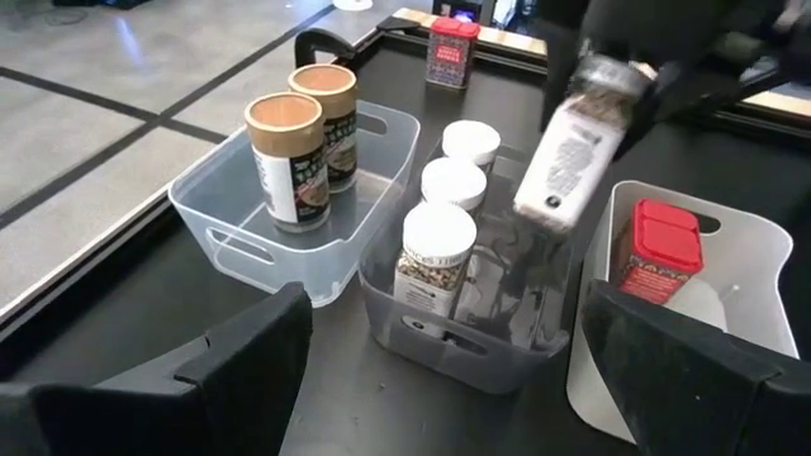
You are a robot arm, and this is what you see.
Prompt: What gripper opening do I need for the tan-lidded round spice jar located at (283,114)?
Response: 0.054 metres

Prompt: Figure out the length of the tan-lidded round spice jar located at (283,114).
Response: 0.120 metres

